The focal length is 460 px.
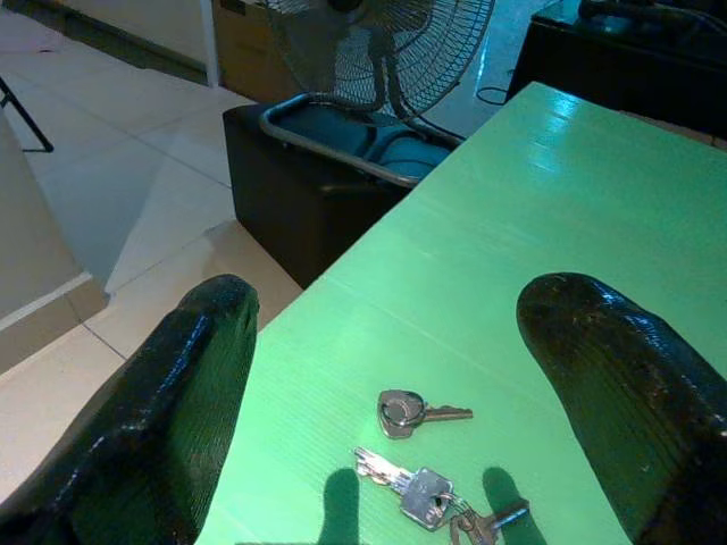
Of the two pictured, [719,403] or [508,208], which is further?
[508,208]

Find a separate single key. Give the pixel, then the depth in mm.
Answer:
(409,411), 238 mm

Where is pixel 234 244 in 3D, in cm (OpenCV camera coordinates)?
(-30.8, -5.0, 110.6)

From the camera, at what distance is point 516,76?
90.6 cm

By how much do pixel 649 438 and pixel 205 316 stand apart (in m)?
0.07

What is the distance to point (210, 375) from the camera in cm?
7.4

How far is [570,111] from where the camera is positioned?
534mm

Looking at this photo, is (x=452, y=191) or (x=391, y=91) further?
(x=391, y=91)

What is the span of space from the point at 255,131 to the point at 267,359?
0.76m

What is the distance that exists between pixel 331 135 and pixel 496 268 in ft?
2.13

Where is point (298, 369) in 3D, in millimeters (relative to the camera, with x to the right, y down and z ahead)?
(-36, 58, 254)

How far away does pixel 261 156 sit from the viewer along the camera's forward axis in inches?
36.02

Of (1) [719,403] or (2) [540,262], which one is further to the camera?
(2) [540,262]

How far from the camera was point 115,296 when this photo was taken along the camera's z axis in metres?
0.99

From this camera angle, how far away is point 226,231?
1.14 m

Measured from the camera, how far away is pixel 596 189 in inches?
16.53

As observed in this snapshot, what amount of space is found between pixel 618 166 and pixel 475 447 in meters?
0.36

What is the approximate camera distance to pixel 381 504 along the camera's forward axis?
207 millimetres
